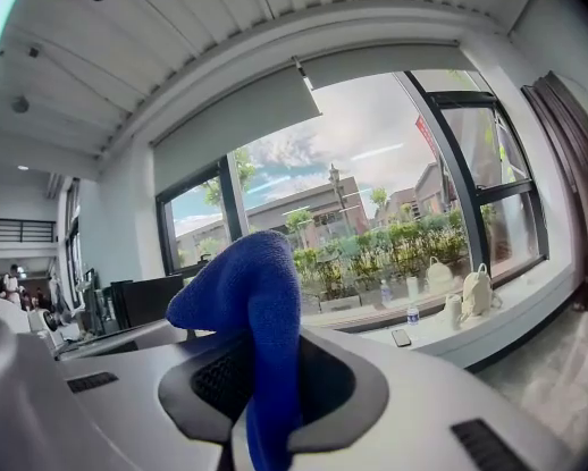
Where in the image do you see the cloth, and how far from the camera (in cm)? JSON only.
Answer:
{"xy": [248, 289], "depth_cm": 8.5}

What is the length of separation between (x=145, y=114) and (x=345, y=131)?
1.943m

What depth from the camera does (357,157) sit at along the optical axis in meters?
1.139

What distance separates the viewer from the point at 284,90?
3.797ft

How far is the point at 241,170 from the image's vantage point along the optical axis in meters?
1.313

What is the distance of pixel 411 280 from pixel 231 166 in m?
1.637

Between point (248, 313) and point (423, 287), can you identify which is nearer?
point (248, 313)

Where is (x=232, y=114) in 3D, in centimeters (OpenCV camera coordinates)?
(-51.4, -106.7, 125.3)

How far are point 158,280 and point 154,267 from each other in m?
0.913

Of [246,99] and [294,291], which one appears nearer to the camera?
[294,291]

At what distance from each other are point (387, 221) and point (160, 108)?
90.64 inches

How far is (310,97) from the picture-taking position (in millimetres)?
1112

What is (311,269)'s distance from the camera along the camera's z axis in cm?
120.8

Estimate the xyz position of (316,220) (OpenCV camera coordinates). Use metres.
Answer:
(0.156, -0.103, 1.198)

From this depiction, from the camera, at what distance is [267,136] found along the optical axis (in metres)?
1.265

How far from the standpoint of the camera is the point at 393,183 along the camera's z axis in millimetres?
1100

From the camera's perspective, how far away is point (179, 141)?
1387 millimetres
